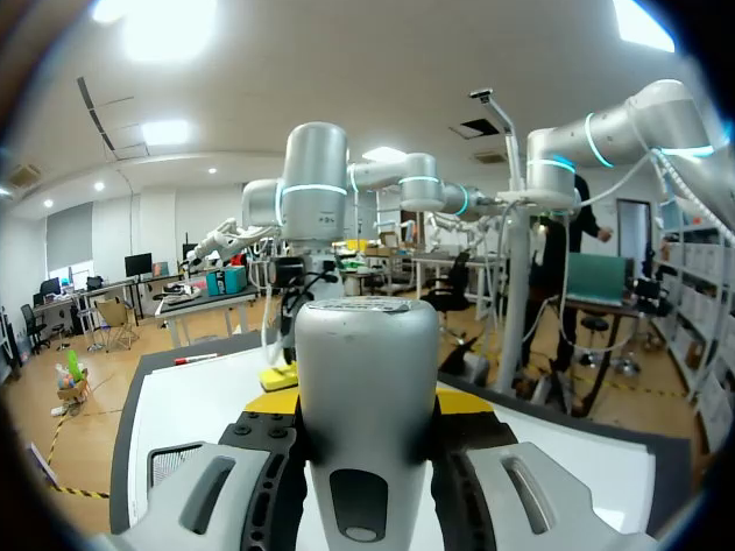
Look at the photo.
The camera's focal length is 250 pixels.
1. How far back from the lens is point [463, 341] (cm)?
224.5cm
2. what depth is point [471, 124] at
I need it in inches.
103.9in
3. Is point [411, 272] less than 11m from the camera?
yes
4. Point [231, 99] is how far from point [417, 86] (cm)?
194.0cm
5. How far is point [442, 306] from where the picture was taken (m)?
2.209m
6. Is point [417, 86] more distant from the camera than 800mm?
yes
